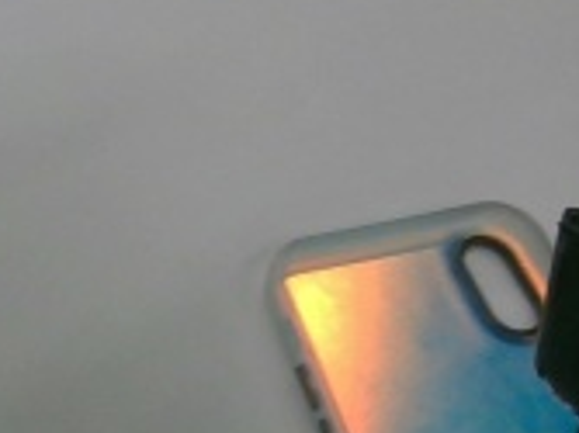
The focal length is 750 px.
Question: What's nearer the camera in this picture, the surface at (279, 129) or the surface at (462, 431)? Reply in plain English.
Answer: The surface at (279, 129) and the surface at (462, 431) differ in depth, and the closer of them is the surface at (462, 431).

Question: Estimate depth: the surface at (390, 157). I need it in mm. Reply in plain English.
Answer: The surface at (390, 157) has a depth from the camera of 230 mm.

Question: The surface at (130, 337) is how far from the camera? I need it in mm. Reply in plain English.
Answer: Along the camera's viewing axis, the surface at (130, 337) is 177 mm out.

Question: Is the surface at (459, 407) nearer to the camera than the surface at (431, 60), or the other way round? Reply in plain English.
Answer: Of the surface at (431, 60) and the surface at (459, 407), the lower depth value goes to the surface at (459, 407).

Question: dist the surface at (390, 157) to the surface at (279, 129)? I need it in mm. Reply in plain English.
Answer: The estimated distance from the surface at (279, 129) to the surface at (390, 157) is 33 mm.

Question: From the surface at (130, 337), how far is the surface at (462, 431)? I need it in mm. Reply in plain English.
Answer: Going straight from the surface at (130, 337) to the surface at (462, 431) covers 78 mm.

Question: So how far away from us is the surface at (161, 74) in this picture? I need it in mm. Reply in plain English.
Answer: Seen from the camera, the surface at (161, 74) lies at a depth of 231 mm.

